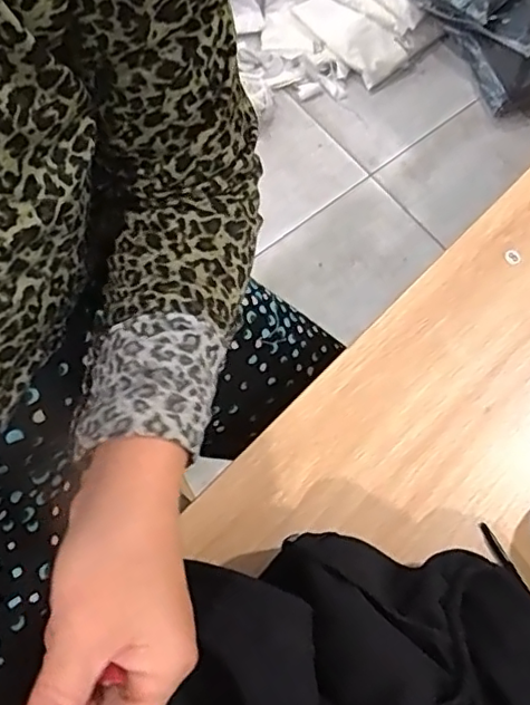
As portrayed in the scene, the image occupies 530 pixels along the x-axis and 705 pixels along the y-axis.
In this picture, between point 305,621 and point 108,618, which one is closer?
point 108,618

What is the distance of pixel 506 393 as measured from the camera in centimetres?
45.4

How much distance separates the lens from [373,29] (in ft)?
4.650

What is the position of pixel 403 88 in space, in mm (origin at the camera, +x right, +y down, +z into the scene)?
(313, -598, 1441)

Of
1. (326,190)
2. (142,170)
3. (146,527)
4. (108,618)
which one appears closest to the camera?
(108,618)

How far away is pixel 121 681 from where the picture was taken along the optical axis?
0.258 metres

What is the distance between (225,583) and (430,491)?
160 millimetres

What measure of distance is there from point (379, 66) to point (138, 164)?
127.8cm

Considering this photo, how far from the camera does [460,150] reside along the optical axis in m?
1.405

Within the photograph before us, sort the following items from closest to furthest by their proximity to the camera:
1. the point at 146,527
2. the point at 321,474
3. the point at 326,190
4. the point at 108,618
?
the point at 108,618 → the point at 146,527 → the point at 321,474 → the point at 326,190

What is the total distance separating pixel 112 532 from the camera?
0.266m

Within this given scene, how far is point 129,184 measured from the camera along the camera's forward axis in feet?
1.099

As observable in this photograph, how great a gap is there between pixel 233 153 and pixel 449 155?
1194 millimetres

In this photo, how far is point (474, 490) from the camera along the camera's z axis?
16.92 inches

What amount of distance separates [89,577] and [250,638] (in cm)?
11.3

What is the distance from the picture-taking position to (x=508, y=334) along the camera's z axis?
18.54 inches

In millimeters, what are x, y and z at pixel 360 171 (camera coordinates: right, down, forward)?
(205, -388, 1363)

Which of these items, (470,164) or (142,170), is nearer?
(142,170)

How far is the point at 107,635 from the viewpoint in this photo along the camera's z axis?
250mm

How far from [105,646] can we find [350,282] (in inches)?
41.79

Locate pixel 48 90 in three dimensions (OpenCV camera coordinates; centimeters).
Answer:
(-8.2, -10.0, 23.8)

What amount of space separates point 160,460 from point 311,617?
12.2 centimetres

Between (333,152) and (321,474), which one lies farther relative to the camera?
(333,152)
